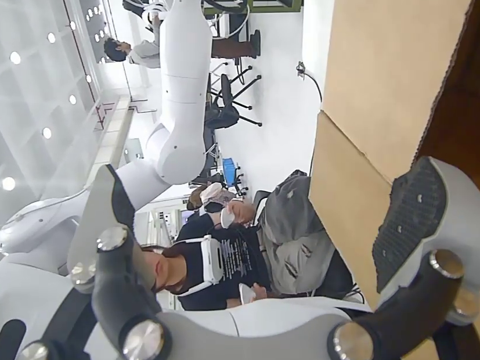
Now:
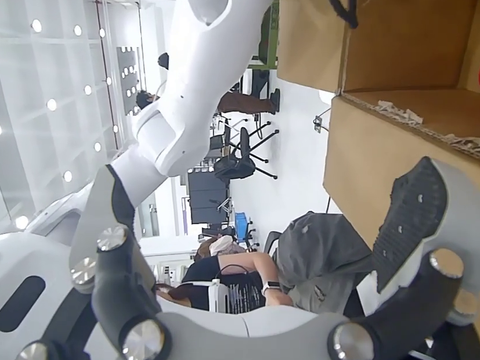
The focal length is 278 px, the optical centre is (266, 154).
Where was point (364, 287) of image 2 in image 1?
hidden
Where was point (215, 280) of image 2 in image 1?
[207, 236]
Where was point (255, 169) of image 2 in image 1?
[238, 117]
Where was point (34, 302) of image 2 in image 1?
[18, 348]
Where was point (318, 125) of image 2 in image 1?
[302, 71]
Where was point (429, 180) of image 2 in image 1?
on the gripper
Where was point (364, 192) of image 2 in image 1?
[349, 239]
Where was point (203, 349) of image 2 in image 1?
on the gripper
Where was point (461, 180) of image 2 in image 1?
on the gripper
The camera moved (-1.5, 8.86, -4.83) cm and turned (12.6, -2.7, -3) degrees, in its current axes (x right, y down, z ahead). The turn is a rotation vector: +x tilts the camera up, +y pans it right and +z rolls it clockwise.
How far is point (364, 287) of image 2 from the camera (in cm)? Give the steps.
In image 1: hidden, so can't triangulate
Depth ≈ 93.7 cm
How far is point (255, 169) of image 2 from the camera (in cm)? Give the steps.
In image 1: (238, 117)
Lens distortion: small
Corrected for the turn = (238, 117) rotated by (-12.6, 2.7, 3) degrees = (252, 177)
Shift in y = 177 − 169 = 8 px, too small to triangulate
Depth ≈ 328.7 cm
